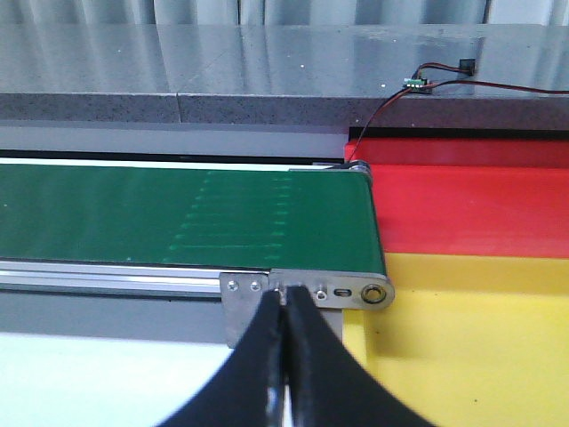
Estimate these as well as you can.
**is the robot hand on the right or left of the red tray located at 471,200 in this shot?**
left

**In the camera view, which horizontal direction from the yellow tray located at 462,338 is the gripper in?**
left

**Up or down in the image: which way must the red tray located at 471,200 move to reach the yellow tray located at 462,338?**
down

